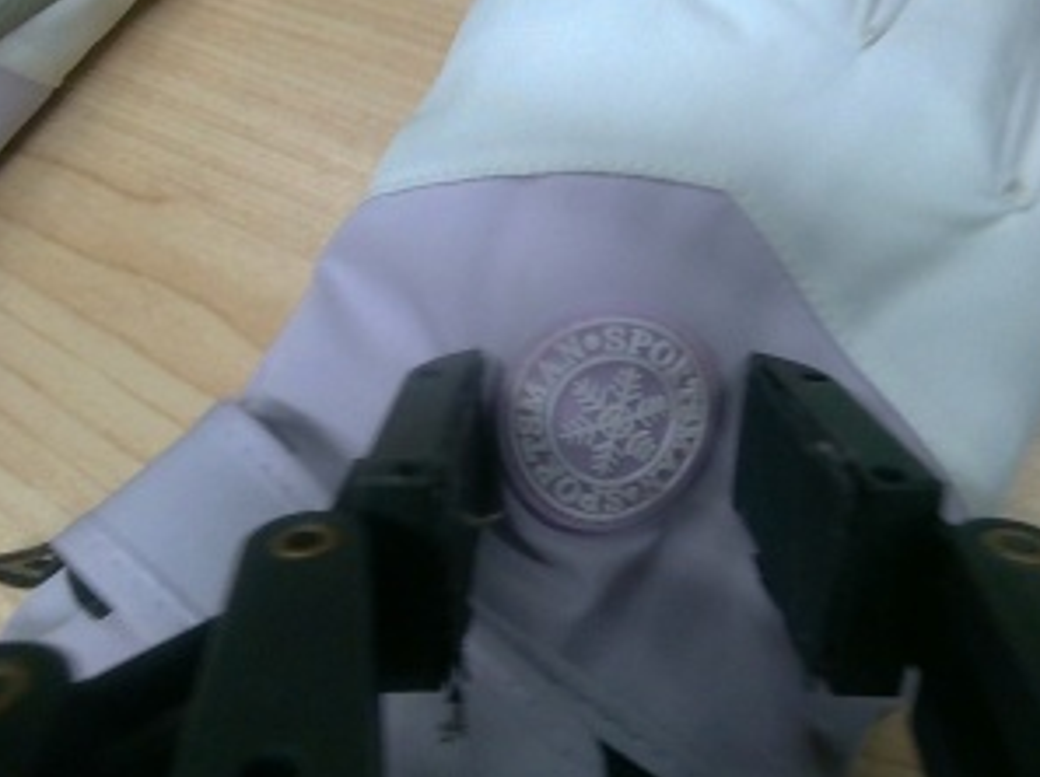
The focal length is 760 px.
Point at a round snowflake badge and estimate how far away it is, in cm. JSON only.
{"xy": [607, 411], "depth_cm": 9.5}
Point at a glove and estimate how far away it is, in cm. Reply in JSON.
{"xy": [803, 162], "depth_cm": 9.8}
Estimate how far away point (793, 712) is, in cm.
8.7
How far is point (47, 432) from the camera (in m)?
0.141
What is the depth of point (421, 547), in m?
0.070
